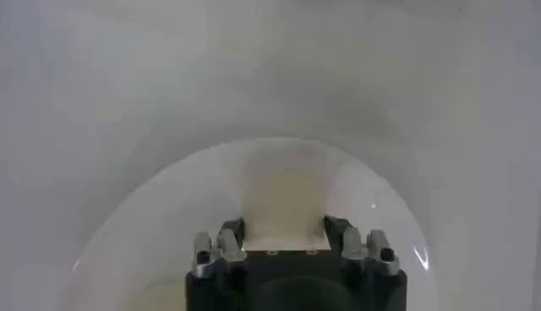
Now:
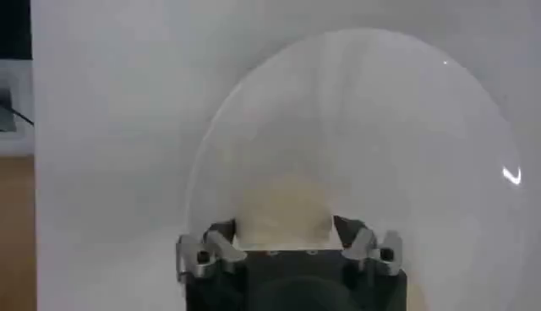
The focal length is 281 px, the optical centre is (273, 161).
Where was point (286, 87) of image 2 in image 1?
[204, 181]
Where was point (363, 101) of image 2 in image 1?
[288, 206]
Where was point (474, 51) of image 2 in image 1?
[414, 165]
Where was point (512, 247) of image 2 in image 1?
out of view
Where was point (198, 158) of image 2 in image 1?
[88, 247]
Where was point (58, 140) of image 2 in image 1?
out of view
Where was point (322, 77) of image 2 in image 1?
[246, 175]
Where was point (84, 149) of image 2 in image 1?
out of view
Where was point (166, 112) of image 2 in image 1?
[63, 188]
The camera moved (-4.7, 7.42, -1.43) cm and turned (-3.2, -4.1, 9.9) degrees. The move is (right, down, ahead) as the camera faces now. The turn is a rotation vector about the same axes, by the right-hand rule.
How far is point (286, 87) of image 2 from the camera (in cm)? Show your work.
Match in image 1: (204, 181)
Lens distortion: small
Without the rotation = (204, 181) rotated by (3.2, 4.1, -9.9) degrees = (228, 175)
Disparity in y = 175 - 87 = 88 px
Pixels from centre = 175 - 161 = 14 px
Depth = (focal length · move down - pixels from centre · move ahead) / disparity = (281 · 7.42 - 14 · (-1.43)) / 88 = (2085.02 - (-20.02)) / 88 = 2105.04 / 88 = 23.9 cm
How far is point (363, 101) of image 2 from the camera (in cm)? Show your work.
Match in image 1: (288, 206)
Lens distortion: small
Without the rotation = (288, 206) rotated by (3.2, 4.1, -9.9) degrees = (314, 185)
Disparity in y = 185 - 101 = 84 px
Pixels from centre = 185 - 161 = 24 px
Depth = (focal length · move down - pixels from centre · move ahead) / disparity = (281 · 7.42 - 24 · (-1.43)) / 84 = (2085.02 - (-34.32)) / 84 = 2119.34 / 84 = 25.2 cm
